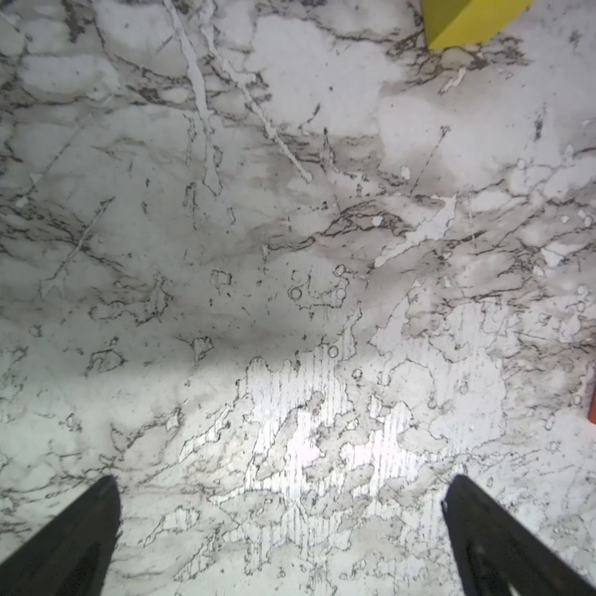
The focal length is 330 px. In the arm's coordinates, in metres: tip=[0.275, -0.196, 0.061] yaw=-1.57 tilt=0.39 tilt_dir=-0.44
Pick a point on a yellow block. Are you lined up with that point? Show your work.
Yellow block: at (460, 21)
Where the gripper would land: (254, 412)
Error right in the picture ≈ 0.079 m
Error up in the picture ≈ 0.149 m
Picture right, in the arm's axes = (cos(yaw), sin(yaw)) = (cos(-1.57), sin(-1.57)) = (0.001, -1.000)
Picture up, in the arm's axes = (-sin(yaw), cos(yaw)) = (1.000, 0.001)
Move = error right × picture right + error up × picture up = 0.079 × (0.001, -1.000) + 0.149 × (1.000, 0.001) = (0.149, -0.079) m
Target = tip + move = (0.275, -0.196) + (0.149, -0.079) = (0.424, -0.275) m
Distance to move = √(0.149² + (-0.079)²) = 0.169 m
Lined up (within 0.02 m)? 0.169 ≥ 0.02, so no
